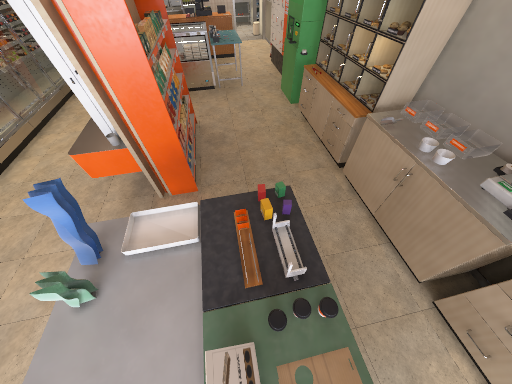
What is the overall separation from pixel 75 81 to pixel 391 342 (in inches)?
125.66

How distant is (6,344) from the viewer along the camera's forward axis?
1.520 m

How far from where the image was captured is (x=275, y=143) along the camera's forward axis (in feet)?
10.194

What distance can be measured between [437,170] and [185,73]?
452.3 centimetres

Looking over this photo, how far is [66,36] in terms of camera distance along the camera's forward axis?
1216 millimetres

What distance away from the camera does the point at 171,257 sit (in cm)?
112.8

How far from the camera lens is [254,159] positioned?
2867 millimetres

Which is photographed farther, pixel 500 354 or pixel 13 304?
pixel 13 304

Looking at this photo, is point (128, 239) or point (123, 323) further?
point (128, 239)

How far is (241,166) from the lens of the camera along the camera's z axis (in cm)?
277.5

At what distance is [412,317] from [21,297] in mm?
3409

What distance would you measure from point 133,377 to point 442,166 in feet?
7.290

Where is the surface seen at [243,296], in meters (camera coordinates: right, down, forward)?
(-0.062, 0.515, 0.947)

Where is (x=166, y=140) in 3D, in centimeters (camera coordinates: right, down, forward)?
(-86.7, -49.9, 186.2)

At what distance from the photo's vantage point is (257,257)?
106.9 centimetres

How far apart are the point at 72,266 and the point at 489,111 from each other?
10.133 ft

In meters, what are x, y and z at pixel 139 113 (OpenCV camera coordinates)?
(-0.985, -0.664, 1.626)

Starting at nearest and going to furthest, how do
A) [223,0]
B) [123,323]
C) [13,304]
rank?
[123,323] → [13,304] → [223,0]

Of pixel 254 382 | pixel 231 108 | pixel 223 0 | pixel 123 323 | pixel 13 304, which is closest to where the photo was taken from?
pixel 254 382

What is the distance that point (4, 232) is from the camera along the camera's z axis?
7.068 ft

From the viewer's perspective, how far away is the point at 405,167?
1.616 m

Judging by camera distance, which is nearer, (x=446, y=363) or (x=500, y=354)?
(x=500, y=354)

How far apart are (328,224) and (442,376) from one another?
1333mm
